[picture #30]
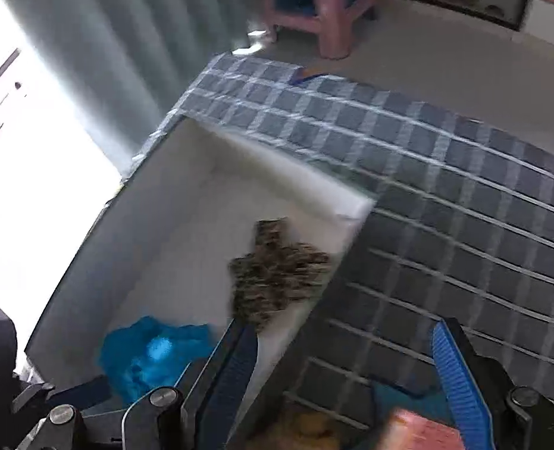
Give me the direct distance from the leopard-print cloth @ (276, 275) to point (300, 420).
About 5.1 inches.
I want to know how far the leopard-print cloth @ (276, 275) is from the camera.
About 12.9 inches.
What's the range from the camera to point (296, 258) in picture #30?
About 12.6 inches.
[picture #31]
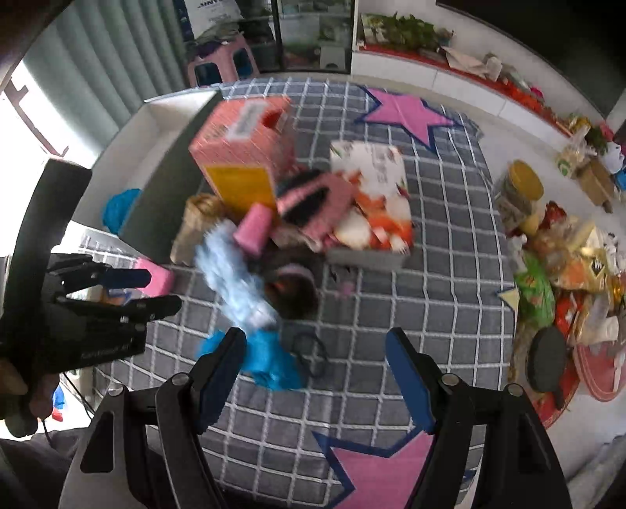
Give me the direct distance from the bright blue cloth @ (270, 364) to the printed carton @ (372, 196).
About 7.9 inches.
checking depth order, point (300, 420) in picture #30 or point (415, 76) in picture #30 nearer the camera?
Point (300, 420) in picture #30.
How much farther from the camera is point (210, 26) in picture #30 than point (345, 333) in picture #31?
32.4 inches.
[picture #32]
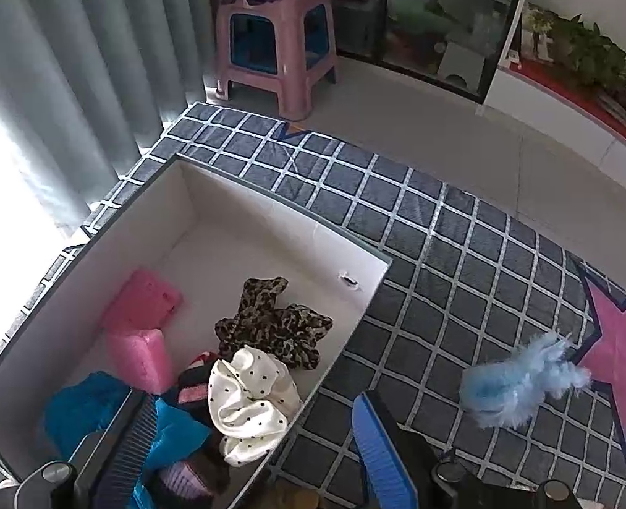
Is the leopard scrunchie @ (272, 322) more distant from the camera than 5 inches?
Yes.
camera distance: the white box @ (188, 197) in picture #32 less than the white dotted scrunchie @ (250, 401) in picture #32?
No.
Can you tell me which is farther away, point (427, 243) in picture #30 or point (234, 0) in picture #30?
Point (234, 0) in picture #30.
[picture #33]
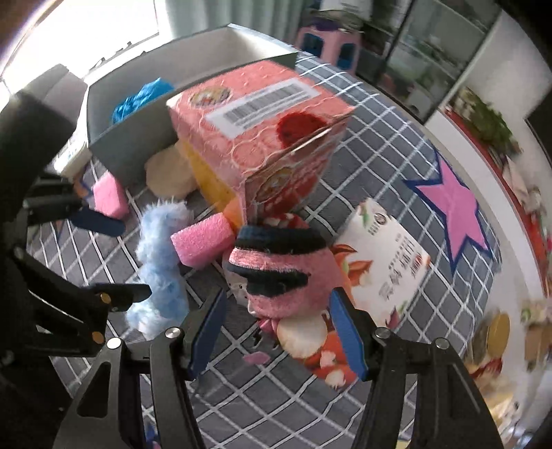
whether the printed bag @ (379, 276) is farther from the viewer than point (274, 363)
No.
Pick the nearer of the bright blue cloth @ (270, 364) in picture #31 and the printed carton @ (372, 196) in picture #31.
The bright blue cloth.
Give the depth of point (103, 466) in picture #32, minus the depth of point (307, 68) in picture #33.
-10.3 inches.
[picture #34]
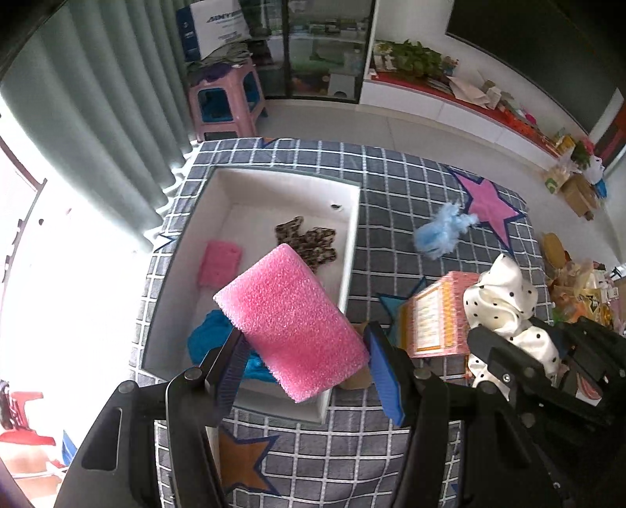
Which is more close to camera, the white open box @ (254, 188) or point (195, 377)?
Point (195, 377).
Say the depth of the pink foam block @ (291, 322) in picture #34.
About 4.0 inches.
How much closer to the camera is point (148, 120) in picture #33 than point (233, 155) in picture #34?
9.9 inches.
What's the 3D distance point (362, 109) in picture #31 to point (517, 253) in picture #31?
About 15.7 inches.
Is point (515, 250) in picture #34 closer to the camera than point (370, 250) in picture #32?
No.
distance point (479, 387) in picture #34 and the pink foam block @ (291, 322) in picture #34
About 3.2 inches.
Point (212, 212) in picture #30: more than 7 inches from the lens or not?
Yes.
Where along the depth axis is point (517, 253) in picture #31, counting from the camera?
About 13.3 inches.
